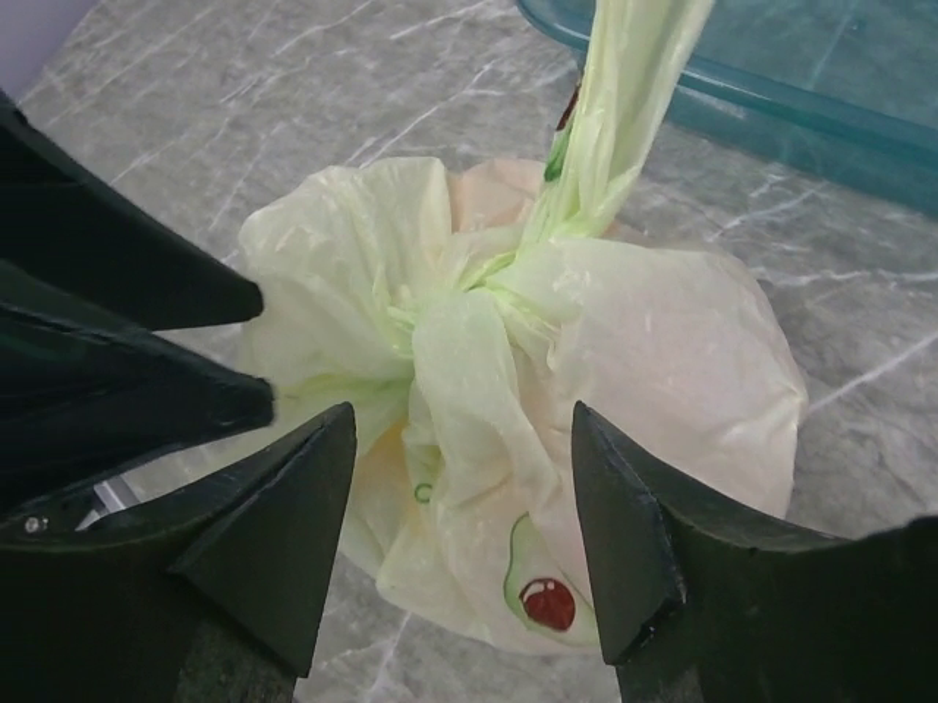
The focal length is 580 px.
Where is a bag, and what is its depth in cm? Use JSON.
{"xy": [463, 306], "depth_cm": 19.8}
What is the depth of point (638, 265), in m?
0.191
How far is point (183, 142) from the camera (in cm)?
45.9
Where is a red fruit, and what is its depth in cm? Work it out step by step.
Position in the image: (548, 604)
Endpoints: (522, 589), (574, 615)
Apparent span = √((574 − 522)² + (615 − 589)²) = 58 px
Physical span ≈ 2.1 cm
Distance from the camera = focal length × physical span / apparent span = 580 × 2.1 / 58 = 21.0 cm
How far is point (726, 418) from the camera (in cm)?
19.2
